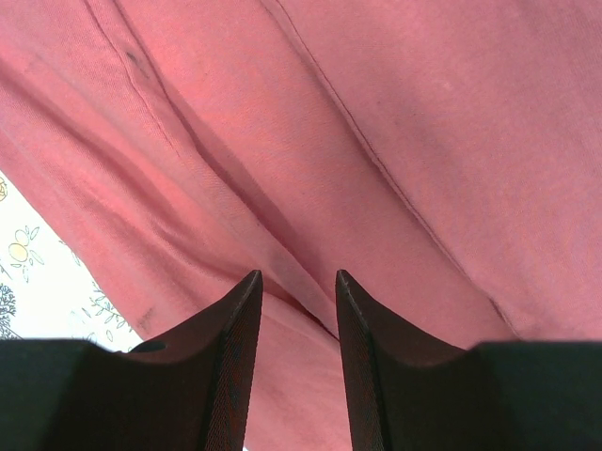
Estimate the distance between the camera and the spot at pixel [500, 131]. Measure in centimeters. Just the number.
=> 14.5
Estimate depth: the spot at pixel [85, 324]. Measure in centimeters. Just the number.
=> 21.6
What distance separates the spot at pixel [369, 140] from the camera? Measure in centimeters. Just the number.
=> 15.4
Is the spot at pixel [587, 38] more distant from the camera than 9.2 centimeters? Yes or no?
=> yes
